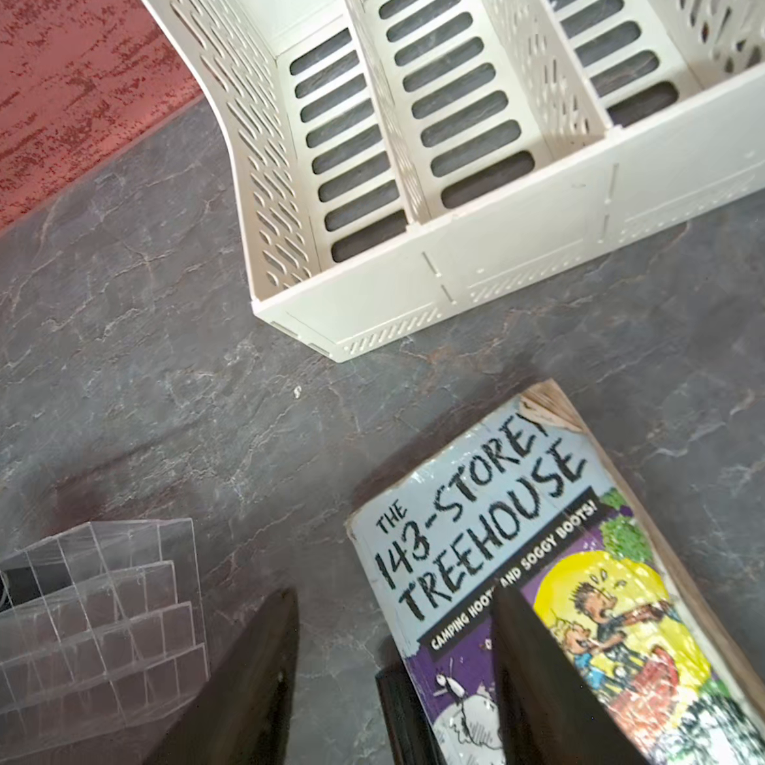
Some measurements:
Q: Tell me how to nudge the arm so it's aiming right at the white perforated file rack @ (467, 132). Tell me briefly.
A: Roughly 0.049 m right and 0.086 m up.
Q: How far should I advance the hand so its fingertips are level with the white perforated file rack @ (467, 132)? Tell me briefly.
A: 0.252 m from the fingertips.
